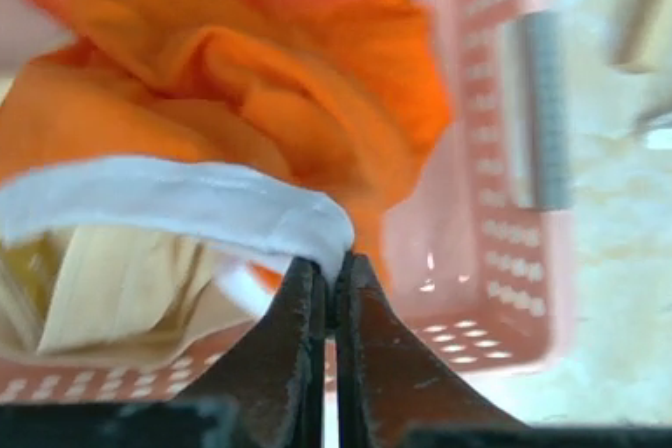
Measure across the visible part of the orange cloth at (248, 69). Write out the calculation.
True size ≈ 16.9 cm
Edges: (78, 36), (448, 109)
Apparent size = sqrt((448 - 78)^2 + (109 - 36)^2) = 377 px
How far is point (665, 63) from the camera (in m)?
0.393
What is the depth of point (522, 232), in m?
0.322
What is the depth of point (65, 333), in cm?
32.3
